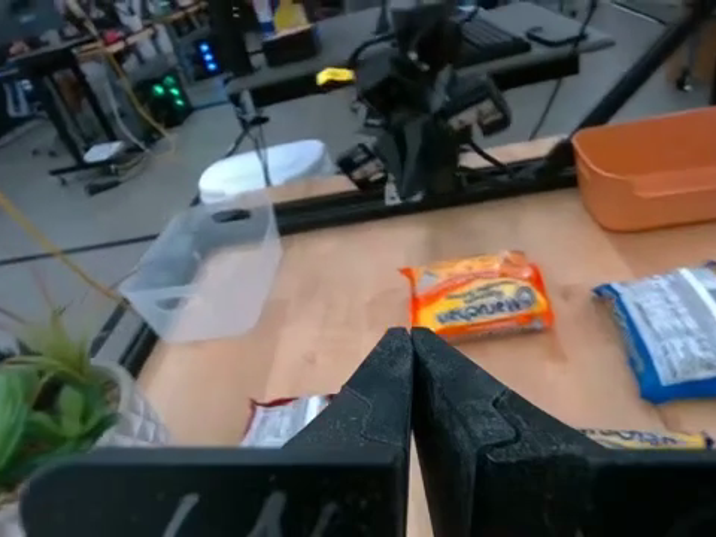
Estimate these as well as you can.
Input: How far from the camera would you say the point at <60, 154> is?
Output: ~486 centimeters
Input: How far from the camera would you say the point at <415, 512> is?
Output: ~34 centimeters
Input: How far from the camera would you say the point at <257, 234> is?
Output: ~68 centimeters
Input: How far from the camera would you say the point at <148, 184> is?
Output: ~370 centimeters
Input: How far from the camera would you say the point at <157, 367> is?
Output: ~54 centimeters
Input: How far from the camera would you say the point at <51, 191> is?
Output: ~408 centimeters
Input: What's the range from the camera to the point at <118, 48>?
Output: ~458 centimeters
